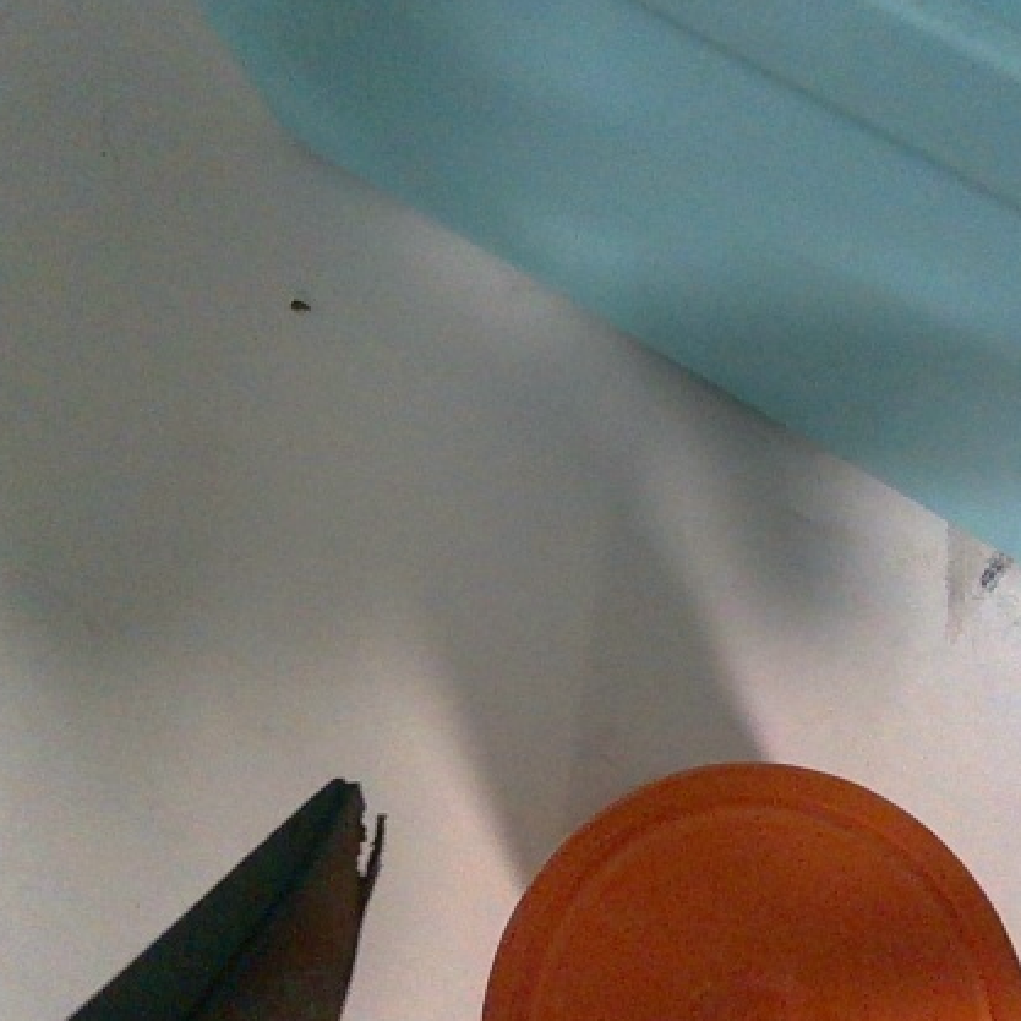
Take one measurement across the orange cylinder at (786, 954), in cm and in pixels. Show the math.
True span ≈ 4.5 cm
Endpoints: (498, 954), (1014, 954)
Span in pixels = 1014 - 498 = 516 px
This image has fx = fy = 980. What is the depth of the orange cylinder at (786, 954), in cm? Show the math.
Distance from the camera = focal length × true span / span in pixels = 980 × 4.5 / 516 = 8.5 cm
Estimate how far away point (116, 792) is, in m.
0.158
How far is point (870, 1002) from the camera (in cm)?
8.2
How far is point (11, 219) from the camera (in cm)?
18.0
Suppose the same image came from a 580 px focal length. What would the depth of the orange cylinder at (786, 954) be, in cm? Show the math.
Distance from the camera = focal length × true span / span in pixels = 580 × 4.5 / 516 = 5.1 cm
